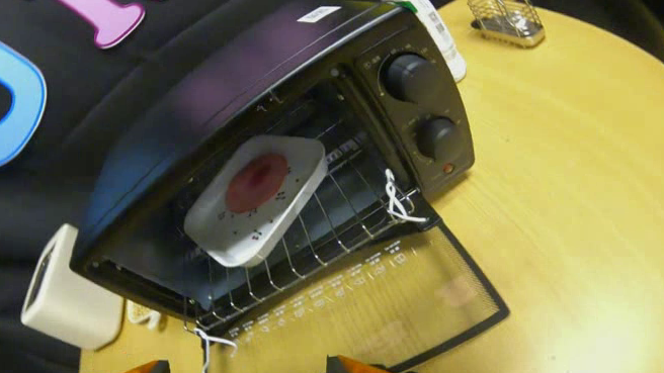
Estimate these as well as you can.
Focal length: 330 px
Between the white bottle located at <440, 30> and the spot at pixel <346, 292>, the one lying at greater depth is the white bottle located at <440, 30>.
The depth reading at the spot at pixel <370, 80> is 0.200 m.
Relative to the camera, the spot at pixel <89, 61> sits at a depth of 0.457 m.
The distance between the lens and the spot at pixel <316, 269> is 0.267 m.
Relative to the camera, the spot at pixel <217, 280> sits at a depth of 0.309 m.
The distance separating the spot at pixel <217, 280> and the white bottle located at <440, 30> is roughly 0.425 m.
